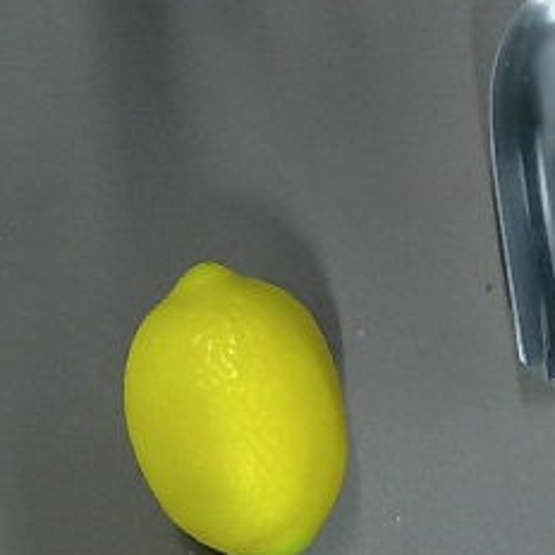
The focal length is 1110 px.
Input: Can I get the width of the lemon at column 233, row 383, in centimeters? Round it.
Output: ~7cm
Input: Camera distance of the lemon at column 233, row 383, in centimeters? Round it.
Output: ~31cm
